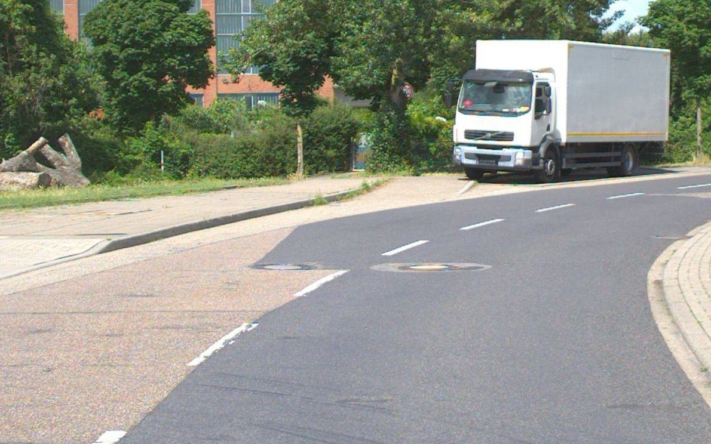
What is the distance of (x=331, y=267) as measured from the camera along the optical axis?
23.3 m

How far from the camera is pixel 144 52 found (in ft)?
226

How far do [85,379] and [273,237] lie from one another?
15695mm

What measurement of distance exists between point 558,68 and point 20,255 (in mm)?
27846

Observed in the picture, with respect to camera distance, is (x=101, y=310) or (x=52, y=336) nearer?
(x=52, y=336)

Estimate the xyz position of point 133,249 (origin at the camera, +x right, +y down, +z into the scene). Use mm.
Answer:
(-2859, 355, 26485)

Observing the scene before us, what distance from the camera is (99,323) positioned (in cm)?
1678

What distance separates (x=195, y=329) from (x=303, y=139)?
63.2m

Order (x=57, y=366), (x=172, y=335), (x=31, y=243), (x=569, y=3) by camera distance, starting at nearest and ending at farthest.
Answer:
(x=57, y=366), (x=172, y=335), (x=31, y=243), (x=569, y=3)

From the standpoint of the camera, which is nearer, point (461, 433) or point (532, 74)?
point (461, 433)

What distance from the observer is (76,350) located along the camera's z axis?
1473cm

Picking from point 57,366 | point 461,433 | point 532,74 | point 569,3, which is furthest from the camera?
point 569,3

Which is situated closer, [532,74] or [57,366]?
[57,366]

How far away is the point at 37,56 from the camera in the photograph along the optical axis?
2471 inches

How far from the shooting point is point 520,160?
4993 cm

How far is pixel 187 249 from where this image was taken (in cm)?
2639

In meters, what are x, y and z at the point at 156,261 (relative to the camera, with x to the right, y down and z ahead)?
(-2.34, 0.47, 24.16)

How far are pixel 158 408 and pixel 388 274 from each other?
35.0 feet

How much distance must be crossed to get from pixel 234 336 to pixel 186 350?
91 centimetres

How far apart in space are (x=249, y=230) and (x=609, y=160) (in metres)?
25.9

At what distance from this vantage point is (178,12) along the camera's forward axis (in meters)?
69.1

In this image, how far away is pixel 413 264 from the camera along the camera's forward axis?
77.4ft

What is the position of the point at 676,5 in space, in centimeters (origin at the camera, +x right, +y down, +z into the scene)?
(1062, -714, 6740)
